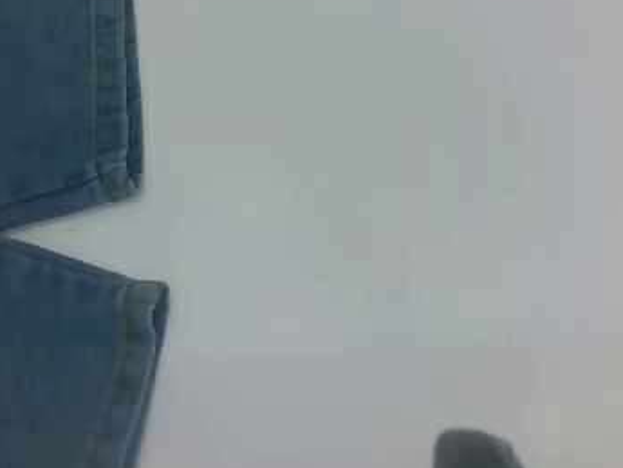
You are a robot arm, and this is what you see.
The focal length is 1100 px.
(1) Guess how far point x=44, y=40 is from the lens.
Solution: The depth is 0.637 meters.
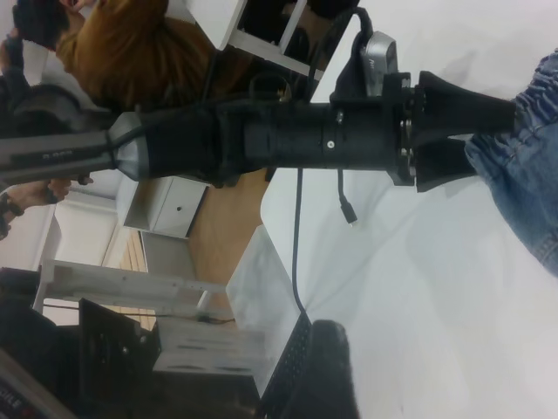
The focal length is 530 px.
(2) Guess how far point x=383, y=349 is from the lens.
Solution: The depth is 0.543 meters.
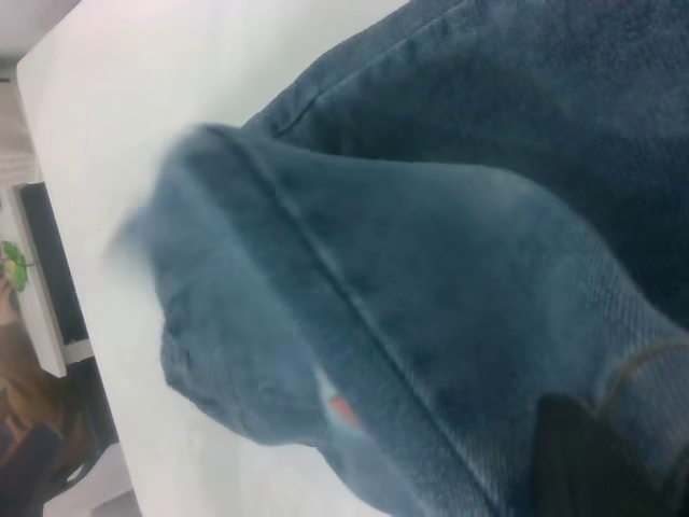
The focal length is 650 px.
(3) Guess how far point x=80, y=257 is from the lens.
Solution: The depth is 0.811 meters.
